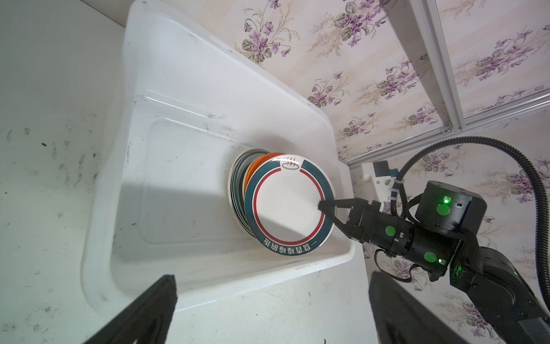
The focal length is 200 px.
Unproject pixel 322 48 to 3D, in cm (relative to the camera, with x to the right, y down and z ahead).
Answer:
(11.0, -26.7, 45.7)

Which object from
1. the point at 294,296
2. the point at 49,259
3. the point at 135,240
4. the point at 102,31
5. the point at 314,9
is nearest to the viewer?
the point at 49,259

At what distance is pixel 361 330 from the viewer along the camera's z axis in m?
0.61

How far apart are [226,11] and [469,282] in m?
0.56

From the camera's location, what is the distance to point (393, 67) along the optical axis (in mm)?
513

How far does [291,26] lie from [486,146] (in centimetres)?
72.4

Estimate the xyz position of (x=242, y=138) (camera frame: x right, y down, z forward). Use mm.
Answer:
(-75, -73, 462)

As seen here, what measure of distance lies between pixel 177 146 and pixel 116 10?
237mm

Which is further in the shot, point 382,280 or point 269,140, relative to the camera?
point 269,140

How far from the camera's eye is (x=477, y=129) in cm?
66.5

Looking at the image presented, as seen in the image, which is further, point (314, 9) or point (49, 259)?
point (314, 9)

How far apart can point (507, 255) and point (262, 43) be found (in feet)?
2.81

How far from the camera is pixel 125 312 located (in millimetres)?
70

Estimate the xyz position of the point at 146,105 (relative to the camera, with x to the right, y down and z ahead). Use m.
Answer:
(-0.215, -0.105, 0.336)

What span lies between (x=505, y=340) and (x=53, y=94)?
647mm

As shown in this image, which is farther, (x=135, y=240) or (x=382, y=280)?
(x=135, y=240)

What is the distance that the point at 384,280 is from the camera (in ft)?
0.28

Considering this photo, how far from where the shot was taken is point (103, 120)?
0.944 ft

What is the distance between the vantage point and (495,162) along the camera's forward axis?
2.052 ft

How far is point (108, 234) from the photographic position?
150mm

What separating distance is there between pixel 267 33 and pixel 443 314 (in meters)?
0.91

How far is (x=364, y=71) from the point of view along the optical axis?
52.0 cm

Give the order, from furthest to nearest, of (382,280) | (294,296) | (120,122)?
1. (294,296)
2. (120,122)
3. (382,280)
